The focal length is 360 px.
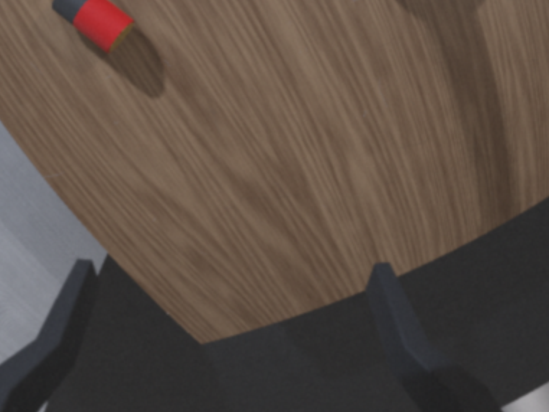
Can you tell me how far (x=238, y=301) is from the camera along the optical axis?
1.429 feet

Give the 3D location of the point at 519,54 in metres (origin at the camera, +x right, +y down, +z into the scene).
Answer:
(0.245, -0.138, 0.277)

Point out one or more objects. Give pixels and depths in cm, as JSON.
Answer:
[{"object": "battery", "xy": [92, 13], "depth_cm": 21.0}]

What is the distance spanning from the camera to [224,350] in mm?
1821

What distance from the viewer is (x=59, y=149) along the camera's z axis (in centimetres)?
30.4

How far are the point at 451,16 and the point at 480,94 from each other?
8.3 centimetres

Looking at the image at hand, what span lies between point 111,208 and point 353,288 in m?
0.30

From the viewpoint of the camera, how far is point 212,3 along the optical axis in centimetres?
24.4

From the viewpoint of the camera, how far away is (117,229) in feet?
1.19

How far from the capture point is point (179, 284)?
414 mm

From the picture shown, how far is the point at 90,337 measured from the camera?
5.760 ft

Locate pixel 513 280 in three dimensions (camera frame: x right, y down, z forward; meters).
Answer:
(1.339, 0.440, 1.706)

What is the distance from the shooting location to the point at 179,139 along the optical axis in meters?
0.31
